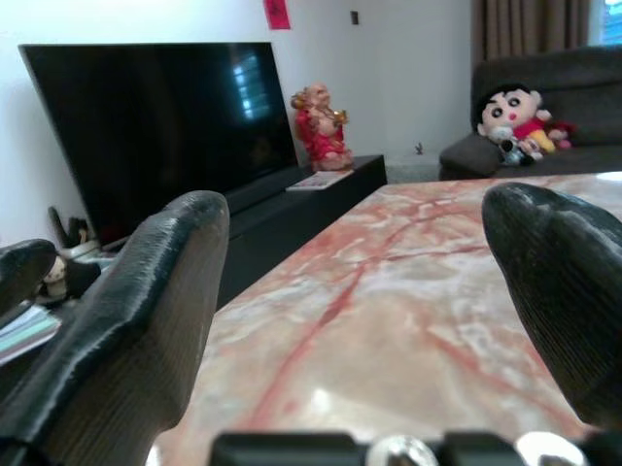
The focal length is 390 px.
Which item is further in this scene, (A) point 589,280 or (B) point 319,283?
(B) point 319,283

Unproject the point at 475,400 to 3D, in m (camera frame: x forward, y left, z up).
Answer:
(0.277, -0.117, -0.122)

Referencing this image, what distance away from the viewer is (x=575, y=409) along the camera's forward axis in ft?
0.24

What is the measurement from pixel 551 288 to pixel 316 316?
0.37 m

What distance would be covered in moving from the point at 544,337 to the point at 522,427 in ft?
0.72

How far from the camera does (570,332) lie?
70 millimetres

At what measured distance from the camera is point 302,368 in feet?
1.15

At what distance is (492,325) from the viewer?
350 mm

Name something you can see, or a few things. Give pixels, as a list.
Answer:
- large dark television [164,125]

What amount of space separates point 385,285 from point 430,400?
18.3 centimetres

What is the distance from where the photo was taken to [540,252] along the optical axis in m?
0.08

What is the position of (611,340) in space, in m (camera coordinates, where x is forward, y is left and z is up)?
(0.061, -0.047, -0.018)

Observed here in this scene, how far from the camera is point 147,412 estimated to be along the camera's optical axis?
0.220 ft

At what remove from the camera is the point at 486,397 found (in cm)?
27.8

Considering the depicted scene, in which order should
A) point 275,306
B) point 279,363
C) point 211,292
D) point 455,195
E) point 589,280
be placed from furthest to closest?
point 455,195, point 275,306, point 279,363, point 211,292, point 589,280

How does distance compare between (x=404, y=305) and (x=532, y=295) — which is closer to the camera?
(x=532, y=295)

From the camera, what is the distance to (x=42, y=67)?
1.06 m

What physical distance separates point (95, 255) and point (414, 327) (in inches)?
44.39
